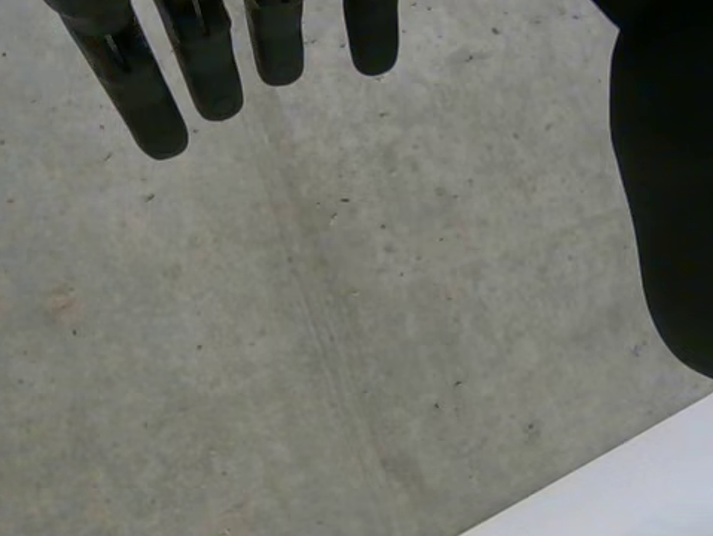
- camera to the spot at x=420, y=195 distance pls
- 73.9 cm
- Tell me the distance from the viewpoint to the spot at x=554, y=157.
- 80.5 cm
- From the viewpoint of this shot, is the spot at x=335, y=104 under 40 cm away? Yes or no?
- no
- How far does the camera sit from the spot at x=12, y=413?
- 58.1 cm
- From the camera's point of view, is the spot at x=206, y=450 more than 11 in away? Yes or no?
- yes
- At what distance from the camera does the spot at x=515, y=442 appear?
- 72.8 cm
